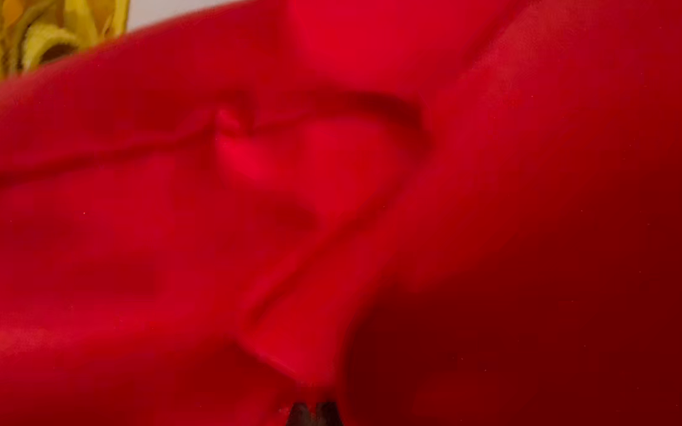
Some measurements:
**need distance the spot at pixel <298, 401> to the spot at pixel <36, 23>
[cm] No need to be exact.**
24

**Please report the distance between the lens and the spot at pixel <36, 23>. [cm] No need to be exact.**
22

**4.3 centimetres: is the spot at pixel <494, 15> farther than that from the camera?**
yep

**Give me the depth of the spot at pixel <298, 401>. [cm] No need to be exact.**
10

**What is the distance between the spot at pixel <494, 15> and the spot at pixel <391, 38>, measured point to point? [cm] No need to be exact.**
2

**How far back from the lens is the spot at pixel <424, 9>? [cm] No need to be exact.**
9

**Would you say the spot at pixel <391, 38> lies more than 4 centimetres from where the camera is?**
yep

